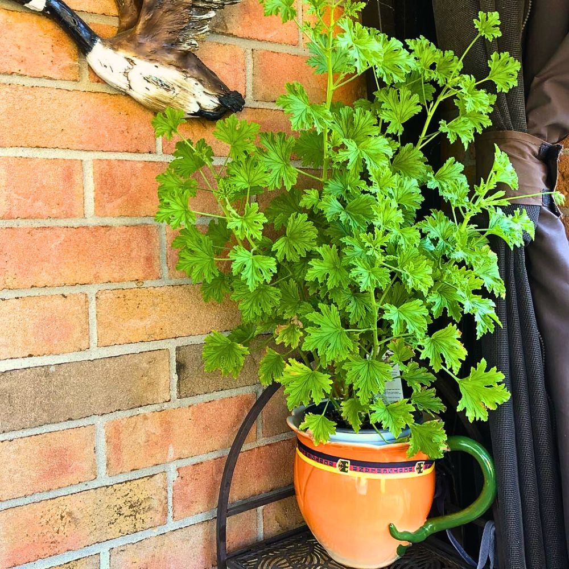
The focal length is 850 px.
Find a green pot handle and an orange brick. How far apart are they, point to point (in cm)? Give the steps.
Green pot handle: pixel (461, 514), depth ≈ 102.7 cm
Orange brick: pixel (174, 433), depth ≈ 111.8 cm
Gap in the image plane ≈ 36.9 cm
Depth gap = 111.8 - 102.7 = 9.1 cm
Distance = √(gap in the image plane² + depth gap²) = √(36.9² + 9.1²) = 38.0 cm
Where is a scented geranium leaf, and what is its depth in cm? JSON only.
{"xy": [482, 392], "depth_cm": 95.2}
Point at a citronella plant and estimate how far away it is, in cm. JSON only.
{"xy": [351, 232], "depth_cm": 95.8}
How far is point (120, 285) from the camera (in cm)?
107.3
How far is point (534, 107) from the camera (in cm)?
107.5
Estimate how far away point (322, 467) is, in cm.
102.6
